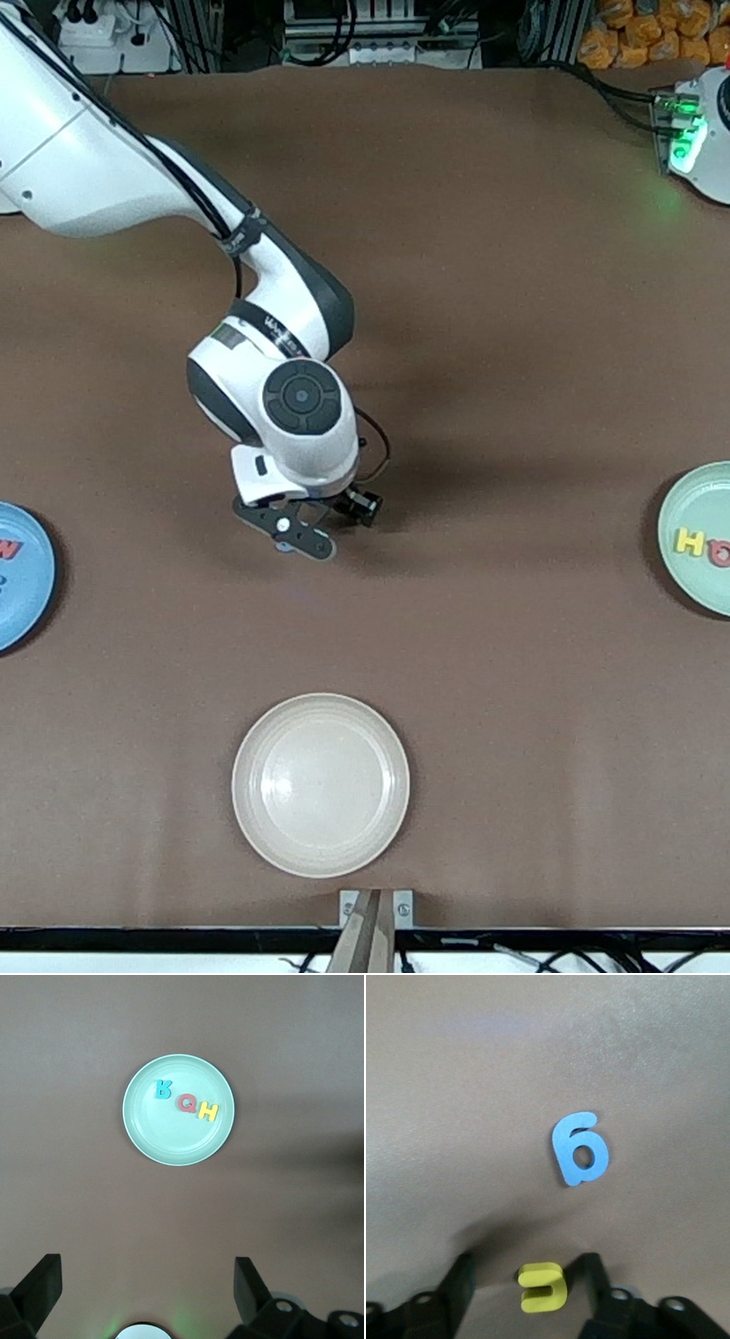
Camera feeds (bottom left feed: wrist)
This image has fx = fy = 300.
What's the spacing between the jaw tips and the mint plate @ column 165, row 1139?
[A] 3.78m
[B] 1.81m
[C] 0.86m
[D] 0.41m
D
